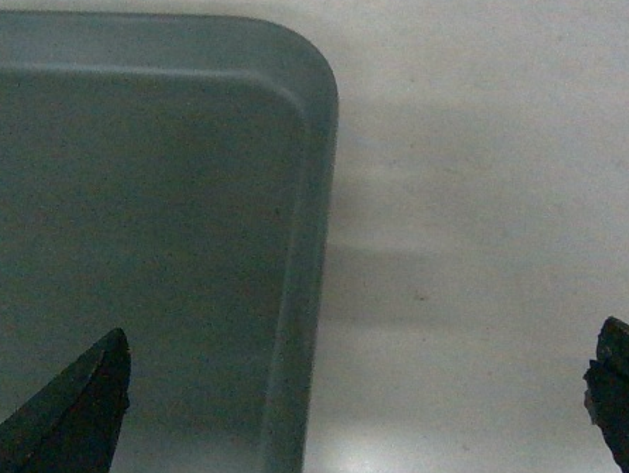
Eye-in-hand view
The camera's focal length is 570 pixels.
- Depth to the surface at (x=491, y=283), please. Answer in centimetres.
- approx. 14.7 cm
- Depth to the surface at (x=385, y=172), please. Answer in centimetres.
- approx. 15.2 cm
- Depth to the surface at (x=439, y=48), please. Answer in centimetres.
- approx. 18.0 cm
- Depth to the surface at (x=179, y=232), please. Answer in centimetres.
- approx. 16.2 cm
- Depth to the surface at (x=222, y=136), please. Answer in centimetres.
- approx. 17.4 cm
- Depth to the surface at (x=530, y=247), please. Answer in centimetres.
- approx. 15.2 cm
